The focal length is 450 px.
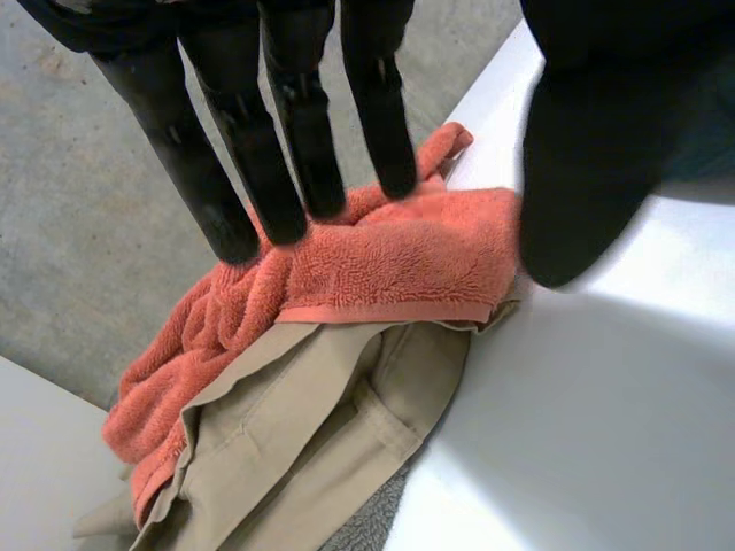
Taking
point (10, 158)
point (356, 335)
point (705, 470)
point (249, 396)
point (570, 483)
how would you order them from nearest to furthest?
point (705, 470) < point (570, 483) < point (356, 335) < point (249, 396) < point (10, 158)

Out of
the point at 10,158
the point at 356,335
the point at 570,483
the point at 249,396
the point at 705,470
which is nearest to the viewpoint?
the point at 705,470

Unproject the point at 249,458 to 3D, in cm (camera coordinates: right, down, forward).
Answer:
(-5.7, 8.6, 21.6)

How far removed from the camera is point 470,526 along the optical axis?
165mm

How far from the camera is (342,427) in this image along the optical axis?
21.8cm

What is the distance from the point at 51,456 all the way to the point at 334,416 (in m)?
0.425

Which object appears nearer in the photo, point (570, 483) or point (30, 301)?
point (570, 483)

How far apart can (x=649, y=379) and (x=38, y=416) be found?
1.947ft

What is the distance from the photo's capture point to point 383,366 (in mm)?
211

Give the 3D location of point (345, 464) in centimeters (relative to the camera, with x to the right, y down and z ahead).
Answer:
(-1.1, 8.8, 21.3)

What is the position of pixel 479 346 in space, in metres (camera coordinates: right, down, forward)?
(0.055, 0.033, 0.224)

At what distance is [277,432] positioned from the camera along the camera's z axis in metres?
0.214

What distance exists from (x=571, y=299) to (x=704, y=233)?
0.053 m

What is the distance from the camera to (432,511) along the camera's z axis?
182mm

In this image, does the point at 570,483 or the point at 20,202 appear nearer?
the point at 570,483

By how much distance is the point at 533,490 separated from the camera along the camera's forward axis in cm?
15.3

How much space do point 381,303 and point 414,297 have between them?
14mm

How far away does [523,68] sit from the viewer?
46.6 centimetres

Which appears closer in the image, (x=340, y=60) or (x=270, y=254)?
(x=270, y=254)

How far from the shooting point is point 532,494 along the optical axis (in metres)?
0.152

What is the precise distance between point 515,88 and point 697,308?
360 millimetres

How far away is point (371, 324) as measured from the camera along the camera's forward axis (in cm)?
18.9

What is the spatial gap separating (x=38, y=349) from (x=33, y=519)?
223 mm
